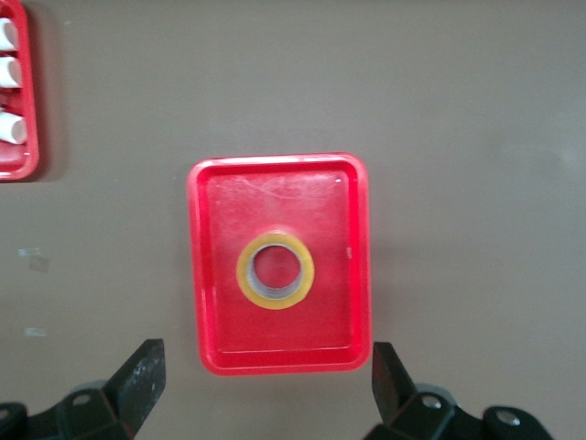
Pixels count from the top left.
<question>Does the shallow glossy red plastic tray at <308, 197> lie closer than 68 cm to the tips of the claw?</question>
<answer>Yes</answer>
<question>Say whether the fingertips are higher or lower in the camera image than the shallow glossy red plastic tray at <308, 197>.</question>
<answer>Lower</answer>
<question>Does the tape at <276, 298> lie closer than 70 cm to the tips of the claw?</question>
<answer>Yes</answer>
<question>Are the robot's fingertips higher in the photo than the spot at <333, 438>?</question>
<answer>Yes</answer>
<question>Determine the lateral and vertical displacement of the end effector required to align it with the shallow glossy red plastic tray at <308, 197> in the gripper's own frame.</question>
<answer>3.4 cm to the right and 5.1 cm up</answer>
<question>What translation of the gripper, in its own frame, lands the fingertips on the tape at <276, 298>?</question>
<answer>1.4 cm to the left, 9.2 cm down and 34.3 cm forward</answer>
